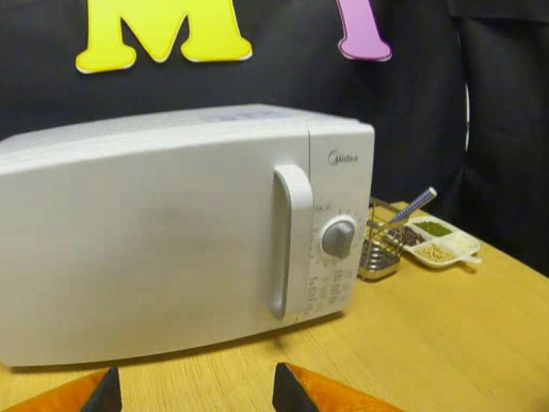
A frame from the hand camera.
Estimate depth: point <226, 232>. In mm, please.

approx. 277 millimetres

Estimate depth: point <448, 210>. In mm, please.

approx. 975 millimetres

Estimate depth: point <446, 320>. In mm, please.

approx. 380 millimetres

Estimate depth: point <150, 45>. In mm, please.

approx. 548 millimetres

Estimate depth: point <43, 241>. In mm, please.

approx. 212 millimetres

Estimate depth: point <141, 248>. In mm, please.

approx. 250 millimetres

